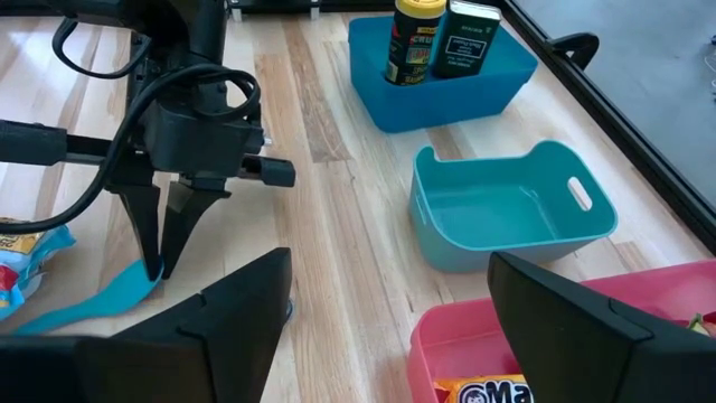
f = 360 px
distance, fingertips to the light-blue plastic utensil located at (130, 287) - 23.7 centimetres
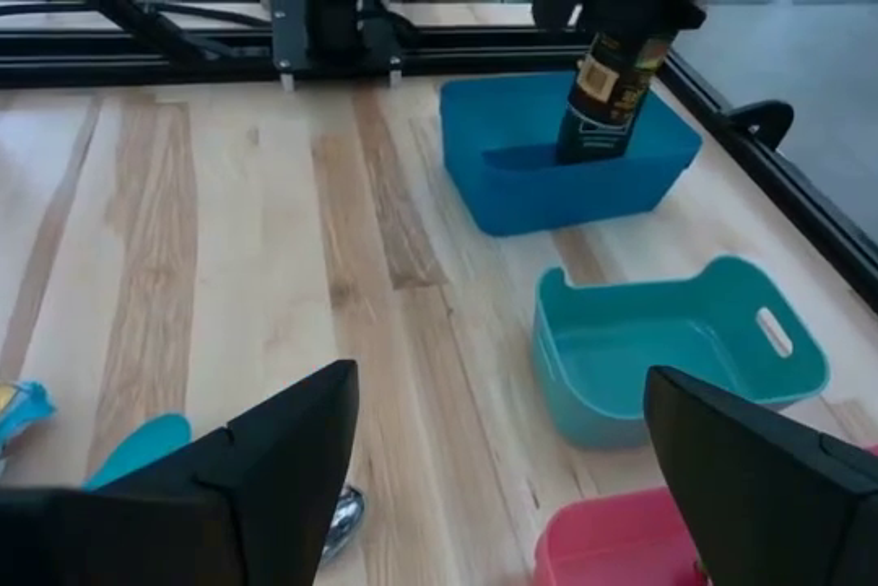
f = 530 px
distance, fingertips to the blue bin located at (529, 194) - 27.9 centimetres
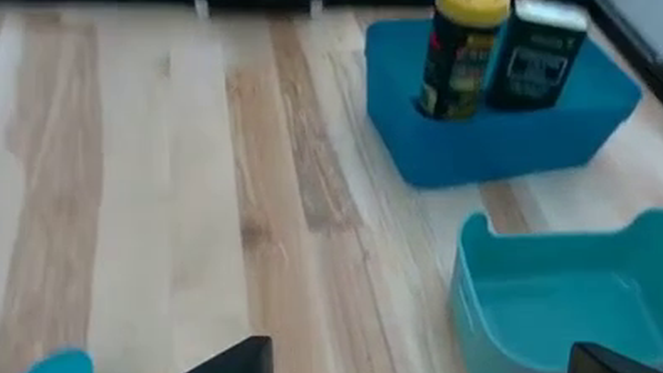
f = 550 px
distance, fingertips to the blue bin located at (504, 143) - 30.6 centimetres
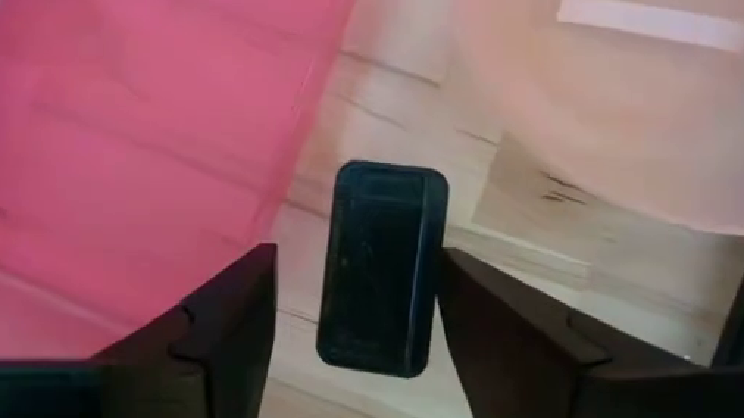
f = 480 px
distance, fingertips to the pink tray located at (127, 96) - 16.7 centimetres
